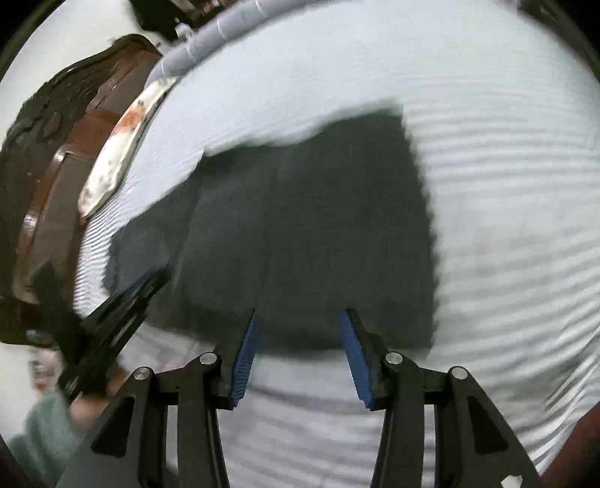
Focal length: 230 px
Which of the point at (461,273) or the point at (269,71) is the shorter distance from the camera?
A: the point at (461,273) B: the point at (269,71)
A
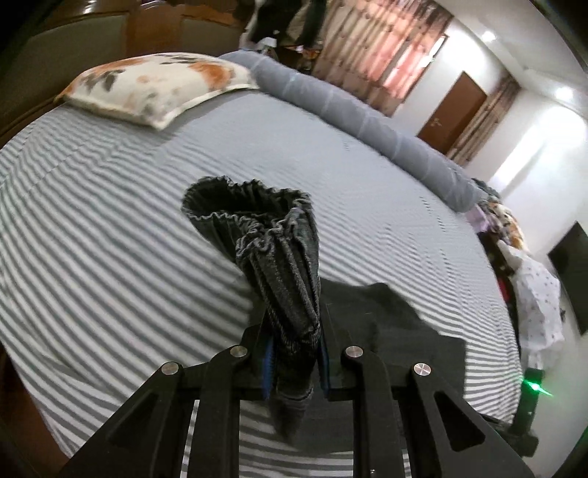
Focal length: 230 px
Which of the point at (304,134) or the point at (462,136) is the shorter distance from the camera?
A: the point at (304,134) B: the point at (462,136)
A
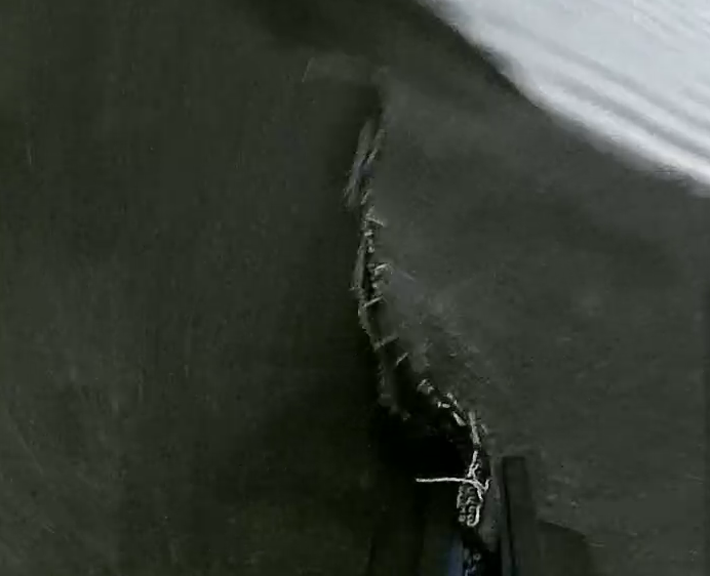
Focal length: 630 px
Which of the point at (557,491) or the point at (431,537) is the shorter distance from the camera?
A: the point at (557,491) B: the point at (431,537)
B
